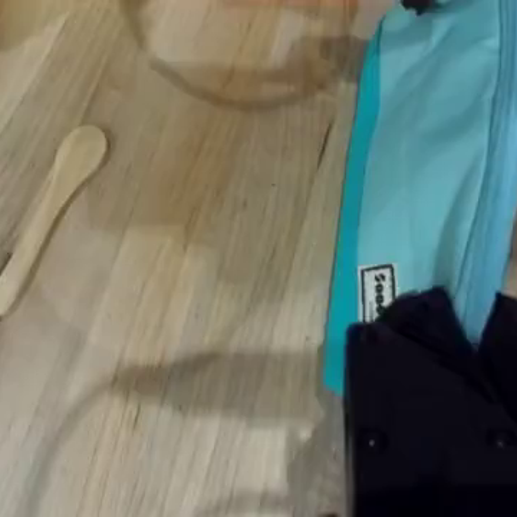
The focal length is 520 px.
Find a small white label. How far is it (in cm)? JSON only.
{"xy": [376, 275], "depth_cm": 22.8}
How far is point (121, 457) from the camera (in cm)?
25.0
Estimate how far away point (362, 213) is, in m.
0.25
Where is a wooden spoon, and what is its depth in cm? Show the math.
Position in the image: (79, 155)
Opposite edges: (0, 315), (94, 128)
Apparent size = √((94 − 0)² + (315 − 128)²) = 209 px
True size ≈ 11.1 cm
Distance from the camera = focal length × true size / apparent size = 520 × 11.1 / 209 = 27.6 cm
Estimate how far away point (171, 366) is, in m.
0.26
